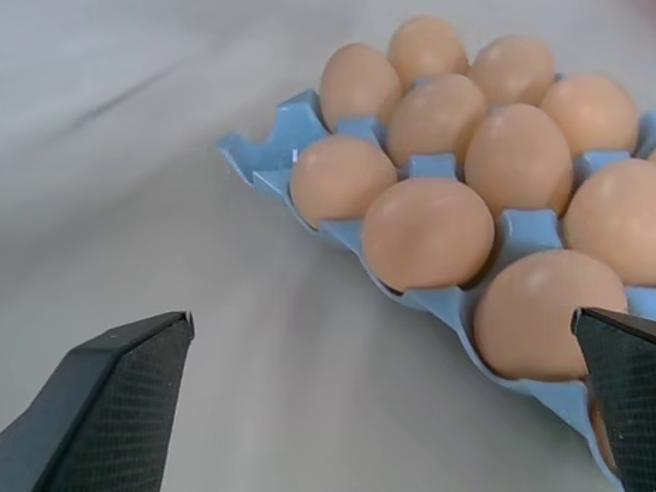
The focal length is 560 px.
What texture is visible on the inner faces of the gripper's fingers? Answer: A fine, grid-like texture
For the spot at pixel <51, 416> and the spot at pixel <415, 60>, which is farther from the camera? Answer: spot at pixel <415, 60>
How much farther from the viewer is the spot at pixel <312, 165> than the spot at pixel <398, 292> in centimetres? No need to be exact. Answer: 3
In this picture, how far from the camera is the carton located at <268, 142> in centimetres? No need to be exact. Answer: 25
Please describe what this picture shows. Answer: Brown eggs rest in a blue tray on a pale surface, with the two dark fingers of a gripper visible at the lower edges of the picture.
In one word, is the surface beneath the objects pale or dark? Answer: Pale
